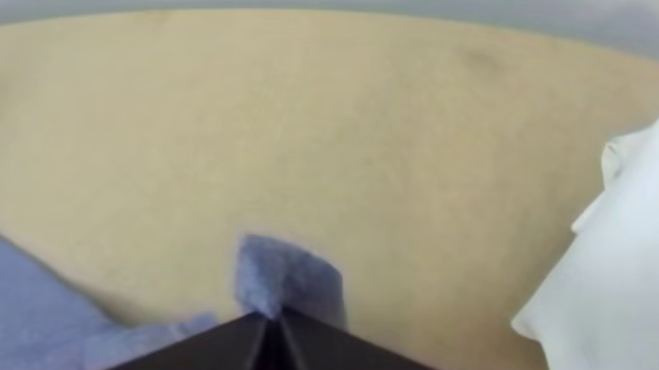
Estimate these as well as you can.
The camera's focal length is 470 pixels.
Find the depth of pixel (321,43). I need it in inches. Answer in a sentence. The distance between the lens and pixel (321,43) is 14.5 in.
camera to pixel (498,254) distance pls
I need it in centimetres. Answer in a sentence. Pixel (498,254) sits 26.9 cm from the camera.
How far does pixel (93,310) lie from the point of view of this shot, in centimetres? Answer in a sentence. The z-distance from the camera to pixel (93,310) is 27.8 cm.
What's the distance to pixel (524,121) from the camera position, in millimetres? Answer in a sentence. Relative to the camera, pixel (524,121) sits at a depth of 311 mm.
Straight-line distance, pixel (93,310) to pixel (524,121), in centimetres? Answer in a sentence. The Euclidean distance from pixel (93,310) to pixel (524,121) measures 32.3 cm.
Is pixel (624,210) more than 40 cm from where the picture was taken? no
